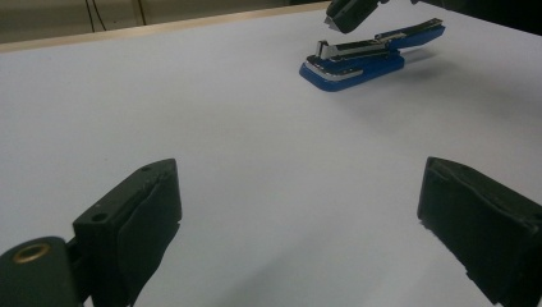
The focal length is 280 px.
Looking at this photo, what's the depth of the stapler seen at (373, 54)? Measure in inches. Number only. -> 12.5
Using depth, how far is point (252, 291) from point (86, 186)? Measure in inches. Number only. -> 5.1
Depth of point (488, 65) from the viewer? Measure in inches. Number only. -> 14.5
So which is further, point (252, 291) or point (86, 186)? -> point (86, 186)
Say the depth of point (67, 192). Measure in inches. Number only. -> 7.0
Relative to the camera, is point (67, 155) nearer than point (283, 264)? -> nope
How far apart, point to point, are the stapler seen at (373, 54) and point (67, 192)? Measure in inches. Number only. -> 12.5
